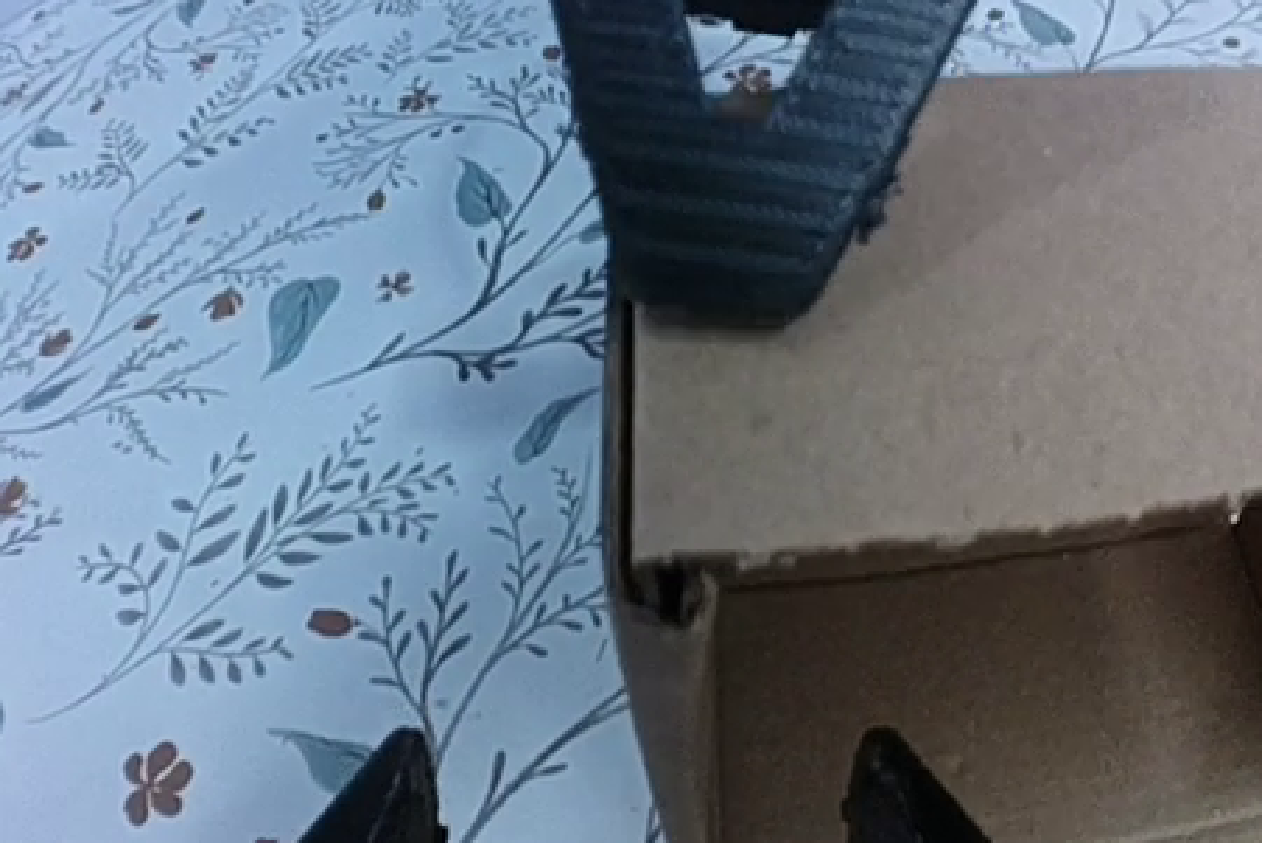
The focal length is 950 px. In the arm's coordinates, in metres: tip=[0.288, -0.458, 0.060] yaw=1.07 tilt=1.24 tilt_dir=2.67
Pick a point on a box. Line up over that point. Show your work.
Box: pixel (1019, 511)
Going straight down, the gripper lands at: (644, 782)
Offset right in the image: about 0.031 m
Offset up in the image: about 0.003 m
Image right, in the arm's axes = (cos(yaw), sin(yaw)) = (cos(1.07), sin(1.07)) = (0.480, 0.877)
Image up, in the arm's axes = (-sin(yaw), cos(yaw)) = (-0.877, 0.480)
Move = offset right * image right + offset up * image up = 0.031 * (0.480, 0.877) + 0.003 * (-0.877, 0.480) = (0.012, 0.029) m
Goal = tip + move = (0.288, -0.458) + (0.012, 0.029) = (0.300, -0.429) m
Length of the move = sqrt(0.012^2 + 0.029^2) = 0.031 m
Already lined up (within 0.02 m)? 0.031 >= 0.02, so no
